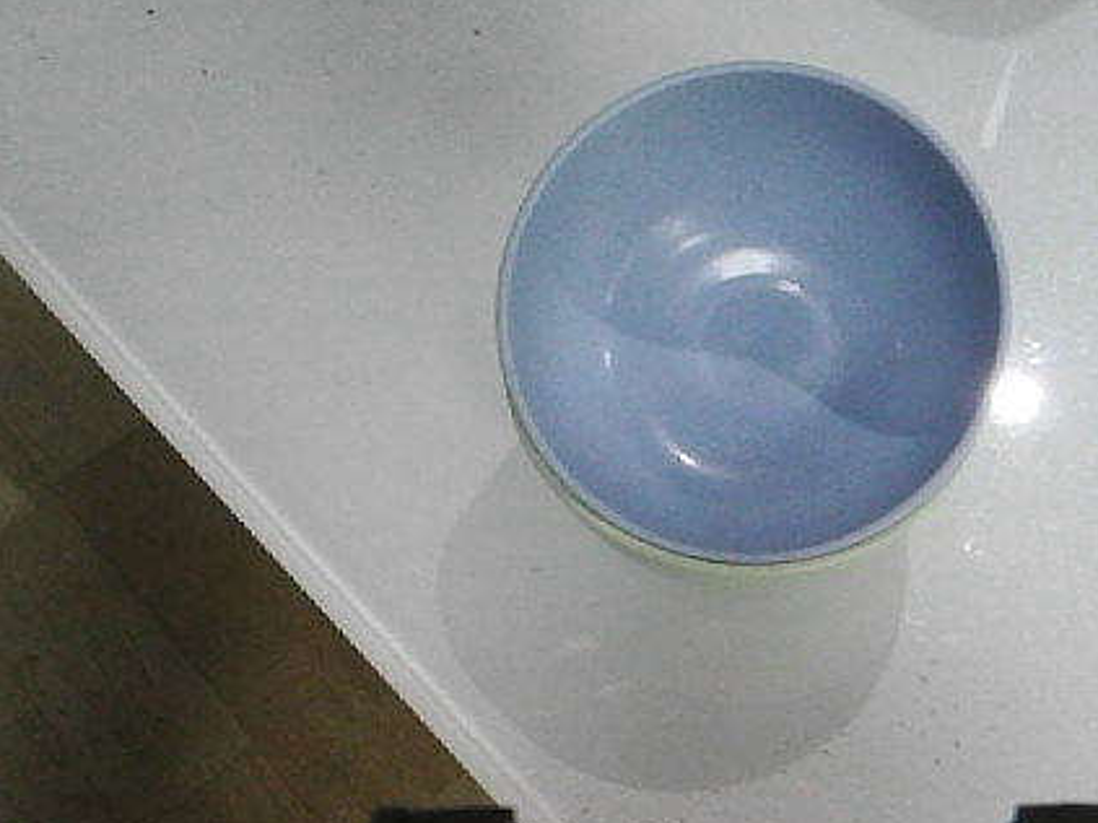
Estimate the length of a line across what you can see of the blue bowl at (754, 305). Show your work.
True span ~ 13.1 cm
Opposite edges: (513, 238), (986, 388)
Apparent span = sqrt((986 - 513)**2 + (388 - 238)**2) = 496 px
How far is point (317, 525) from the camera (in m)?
0.389
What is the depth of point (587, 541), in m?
0.390
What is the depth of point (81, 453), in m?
1.190
